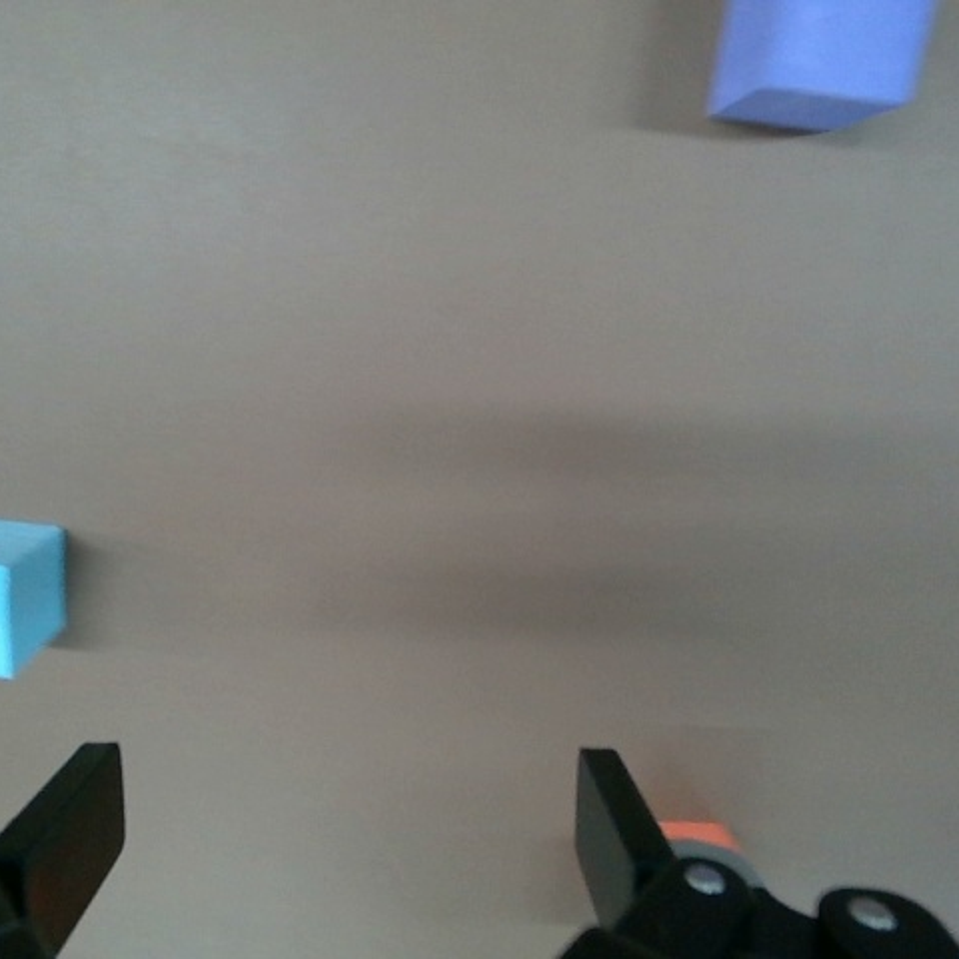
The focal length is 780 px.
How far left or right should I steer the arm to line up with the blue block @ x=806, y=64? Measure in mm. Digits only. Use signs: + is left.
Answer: -172
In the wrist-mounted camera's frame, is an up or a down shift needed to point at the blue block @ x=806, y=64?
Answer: up
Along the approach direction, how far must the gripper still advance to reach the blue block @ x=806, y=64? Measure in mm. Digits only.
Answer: 168
